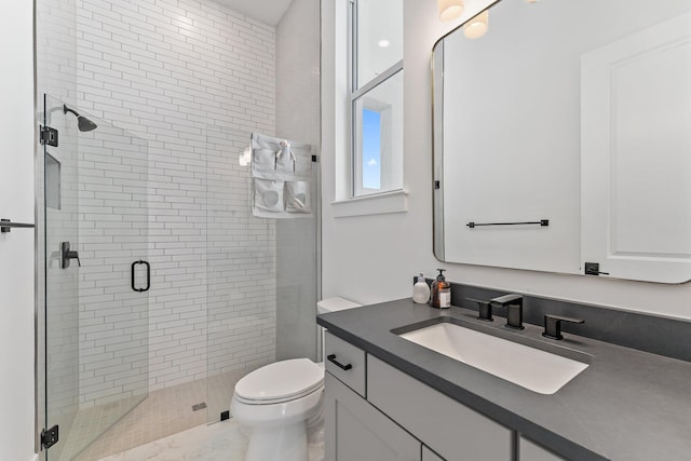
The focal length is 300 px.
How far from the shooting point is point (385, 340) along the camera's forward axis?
0.86 metres

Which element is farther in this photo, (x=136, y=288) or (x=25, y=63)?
(x=136, y=288)

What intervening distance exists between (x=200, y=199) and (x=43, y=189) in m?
1.09

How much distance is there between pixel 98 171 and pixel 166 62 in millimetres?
1113

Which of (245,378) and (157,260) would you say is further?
(157,260)

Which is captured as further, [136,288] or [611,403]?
[136,288]

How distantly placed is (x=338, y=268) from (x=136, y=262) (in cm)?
161

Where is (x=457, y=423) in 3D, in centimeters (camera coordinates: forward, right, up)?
(62, 24, -41)

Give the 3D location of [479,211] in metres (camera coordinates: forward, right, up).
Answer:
(1.22, 0.56, 0.08)

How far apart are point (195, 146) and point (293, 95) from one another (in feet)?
3.27

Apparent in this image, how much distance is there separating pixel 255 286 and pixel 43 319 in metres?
1.26

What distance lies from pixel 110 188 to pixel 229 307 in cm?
125

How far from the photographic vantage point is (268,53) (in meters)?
3.03

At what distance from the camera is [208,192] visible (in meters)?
2.38

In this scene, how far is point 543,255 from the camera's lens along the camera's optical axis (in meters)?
1.01

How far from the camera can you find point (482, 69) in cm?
120

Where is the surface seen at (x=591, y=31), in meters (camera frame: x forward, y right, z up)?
(0.90, 0.75, 0.61)

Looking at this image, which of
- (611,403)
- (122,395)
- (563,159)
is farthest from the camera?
(122,395)

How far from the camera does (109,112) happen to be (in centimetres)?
232

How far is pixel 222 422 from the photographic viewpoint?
2.04m

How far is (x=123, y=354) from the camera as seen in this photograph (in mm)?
2256

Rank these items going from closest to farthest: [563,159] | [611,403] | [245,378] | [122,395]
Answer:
[611,403]
[563,159]
[245,378]
[122,395]

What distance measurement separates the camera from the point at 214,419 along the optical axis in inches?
80.9
